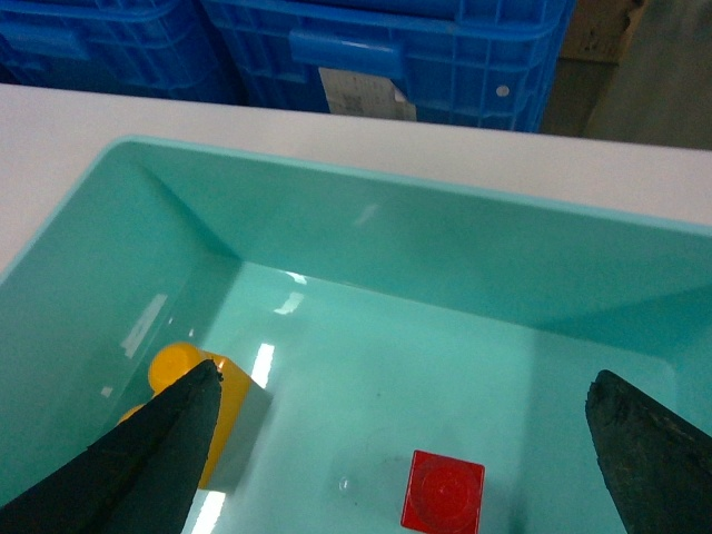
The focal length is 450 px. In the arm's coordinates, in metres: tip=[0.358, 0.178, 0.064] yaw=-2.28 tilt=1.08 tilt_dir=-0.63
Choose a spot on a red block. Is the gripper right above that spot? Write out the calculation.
Red block: pixel (443, 495)
Spot straight below the gripper: (416, 460)
Gap right in the picture ~ 0.011 m
Gap up in the picture ~ -0.016 m
Picture right, in the arm's axes = (cos(yaw), sin(yaw)) = (cos(-2.28), sin(-2.28)) = (-0.651, -0.759)
Picture up, in the arm's axes = (-sin(yaw), cos(yaw)) = (0.759, -0.651)
Move = gap right * picture right + gap up * picture up = 0.011 * (-0.651, -0.759) + (-0.016) * (0.759, -0.651) = (-0.019, 0.002) m
Target = tip + move = (0.358, 0.178) + (-0.019, 0.002) = (0.339, 0.180) m
Length of the move = sqrt((-0.019)**2 + 0.002**2) = 0.019 m
Lined up (within 0.02 m)? 0.019 < 0.02, so yes
